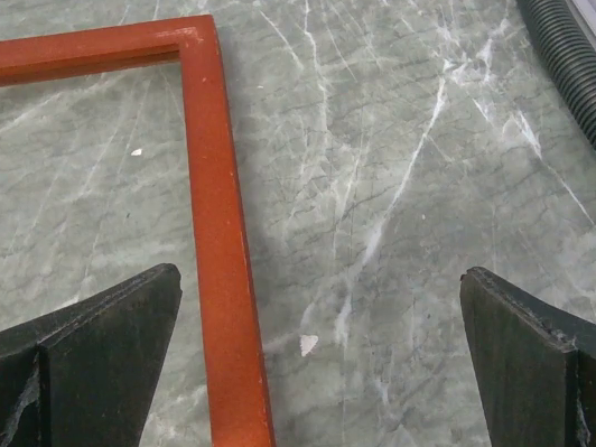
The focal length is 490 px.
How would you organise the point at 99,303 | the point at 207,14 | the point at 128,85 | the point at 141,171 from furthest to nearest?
the point at 207,14 → the point at 128,85 → the point at 141,171 → the point at 99,303

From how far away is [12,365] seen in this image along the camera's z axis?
3.11 inches

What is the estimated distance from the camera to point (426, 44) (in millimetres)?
286

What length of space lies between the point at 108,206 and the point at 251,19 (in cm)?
14.6

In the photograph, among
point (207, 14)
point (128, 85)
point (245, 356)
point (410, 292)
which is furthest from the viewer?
point (207, 14)

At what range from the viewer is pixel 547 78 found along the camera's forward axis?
0.270 m

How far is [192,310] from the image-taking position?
0.218 metres

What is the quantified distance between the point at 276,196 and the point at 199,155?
4.1cm

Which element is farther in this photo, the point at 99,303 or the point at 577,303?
the point at 577,303

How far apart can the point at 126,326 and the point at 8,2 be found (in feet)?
0.969

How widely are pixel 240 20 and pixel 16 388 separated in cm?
27.0

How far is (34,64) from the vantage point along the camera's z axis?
27.1 cm

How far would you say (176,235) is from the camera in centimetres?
23.6

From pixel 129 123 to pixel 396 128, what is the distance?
0.471 ft

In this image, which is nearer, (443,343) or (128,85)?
(443,343)

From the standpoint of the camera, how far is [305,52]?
11.32 inches

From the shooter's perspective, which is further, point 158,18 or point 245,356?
point 158,18

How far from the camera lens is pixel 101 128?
268mm

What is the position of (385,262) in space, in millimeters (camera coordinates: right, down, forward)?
(41, 18, 223)

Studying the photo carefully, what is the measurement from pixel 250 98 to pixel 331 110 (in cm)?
4.6

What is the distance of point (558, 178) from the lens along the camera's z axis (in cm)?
23.8

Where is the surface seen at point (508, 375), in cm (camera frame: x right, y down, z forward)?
(4.7, 3.4, 10.5)

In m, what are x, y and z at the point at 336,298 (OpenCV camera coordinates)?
(0.018, 0.033, 0.217)
